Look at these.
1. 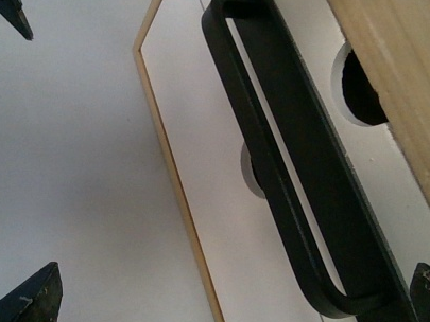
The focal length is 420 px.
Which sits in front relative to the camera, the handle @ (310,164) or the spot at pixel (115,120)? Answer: the handle @ (310,164)
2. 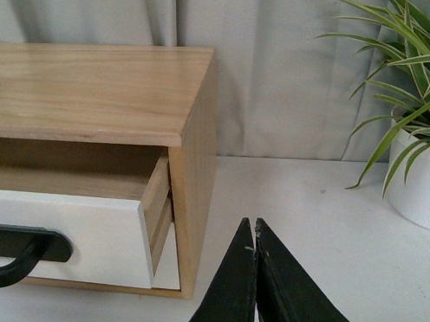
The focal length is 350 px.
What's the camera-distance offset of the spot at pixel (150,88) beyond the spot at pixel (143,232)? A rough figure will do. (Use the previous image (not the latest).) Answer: ~5 cm
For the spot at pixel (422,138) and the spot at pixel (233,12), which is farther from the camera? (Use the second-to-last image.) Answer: the spot at pixel (233,12)
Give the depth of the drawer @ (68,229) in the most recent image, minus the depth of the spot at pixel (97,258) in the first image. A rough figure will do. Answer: -6 cm
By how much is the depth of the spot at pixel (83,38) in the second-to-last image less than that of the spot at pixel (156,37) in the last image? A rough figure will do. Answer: 13 cm
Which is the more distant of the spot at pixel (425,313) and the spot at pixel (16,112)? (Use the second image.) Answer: the spot at pixel (425,313)
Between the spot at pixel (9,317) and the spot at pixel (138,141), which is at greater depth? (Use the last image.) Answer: the spot at pixel (9,317)
